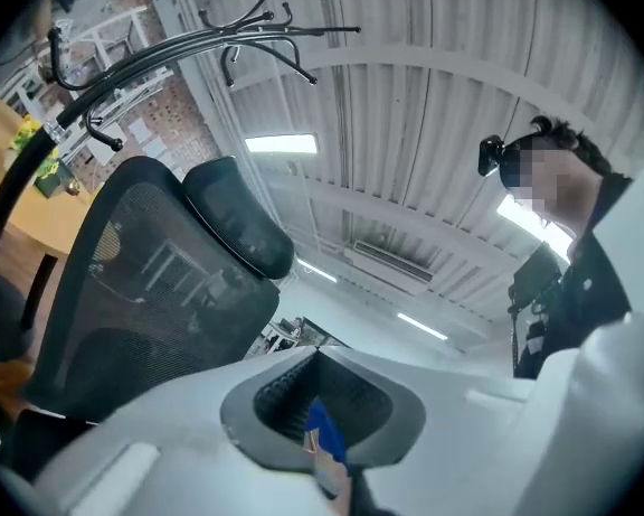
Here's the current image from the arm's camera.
What distance separates the spot at pixel (346, 316) from the camera in metres? Digits only.

3.78

Which sits further from the lens, the spot at pixel (352, 325) or the spot at pixel (321, 386)?

spot at pixel (352, 325)

Work out how far the spot at pixel (323, 204) is from the camera's viewpoint. I need it in metres. Digits only.

2.67

I want to know how far the spot at pixel (389, 294) is from the camera. I need it in metres. Digits only.

3.38

Is the spot at pixel (388, 318) at less than 3 meters from the camera? (Y/N)

N

How far is the spot at pixel (321, 386) to the spot at pixel (323, 204) in metres? Digits only.

2.75

How far off is the spot at pixel (306, 334) from whoever took this picture in metres? Digits only.

3.61

